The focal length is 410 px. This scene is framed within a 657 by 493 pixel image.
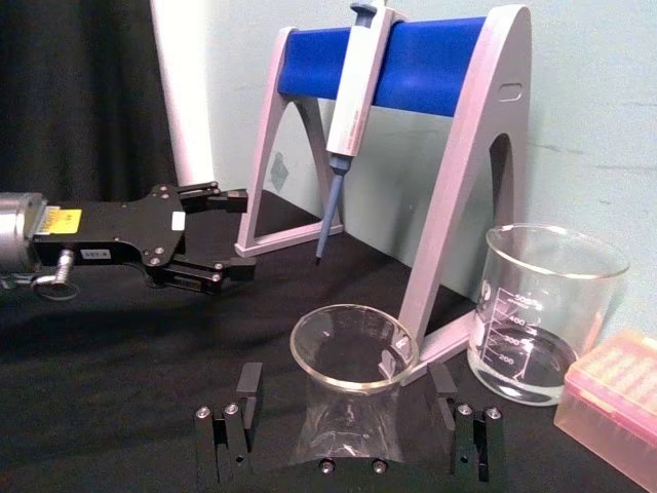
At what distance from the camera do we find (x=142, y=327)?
389 millimetres

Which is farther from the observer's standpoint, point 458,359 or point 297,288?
point 297,288

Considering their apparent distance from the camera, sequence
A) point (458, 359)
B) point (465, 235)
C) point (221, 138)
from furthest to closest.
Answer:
point (221, 138) → point (465, 235) → point (458, 359)

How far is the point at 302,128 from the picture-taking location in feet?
2.173

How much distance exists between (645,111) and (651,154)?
31 mm

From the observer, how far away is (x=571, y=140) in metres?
0.328

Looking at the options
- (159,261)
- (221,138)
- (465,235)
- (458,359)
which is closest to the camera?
(159,261)

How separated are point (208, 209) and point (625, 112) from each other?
0.330m

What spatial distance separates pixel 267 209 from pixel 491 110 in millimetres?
484

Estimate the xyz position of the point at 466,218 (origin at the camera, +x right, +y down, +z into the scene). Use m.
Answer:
(0.149, -0.030, 0.428)

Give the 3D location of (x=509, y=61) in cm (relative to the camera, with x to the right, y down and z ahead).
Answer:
(12.0, -12.1, 26.2)

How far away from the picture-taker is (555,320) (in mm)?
277

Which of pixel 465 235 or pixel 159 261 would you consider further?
pixel 465 235

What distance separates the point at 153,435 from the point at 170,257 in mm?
125

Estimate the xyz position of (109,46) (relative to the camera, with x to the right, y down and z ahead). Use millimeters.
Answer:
(-450, -416, 833)

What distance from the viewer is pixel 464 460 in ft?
0.392

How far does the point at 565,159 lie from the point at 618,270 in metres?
0.109

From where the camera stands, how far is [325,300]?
44.0 centimetres

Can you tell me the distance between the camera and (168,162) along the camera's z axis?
97.0cm

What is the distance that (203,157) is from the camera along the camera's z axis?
3.345 feet

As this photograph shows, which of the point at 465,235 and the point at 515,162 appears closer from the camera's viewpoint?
the point at 515,162

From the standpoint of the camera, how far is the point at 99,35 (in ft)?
2.670

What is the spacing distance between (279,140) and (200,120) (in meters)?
0.355
